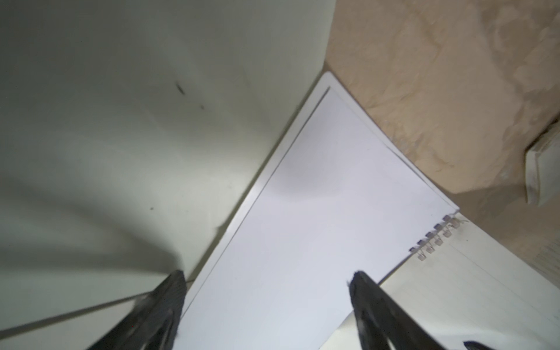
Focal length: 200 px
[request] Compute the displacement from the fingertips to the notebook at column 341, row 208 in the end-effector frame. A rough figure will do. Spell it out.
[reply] Forty-six millimetres right, nine millimetres up and forty-one millimetres forward.
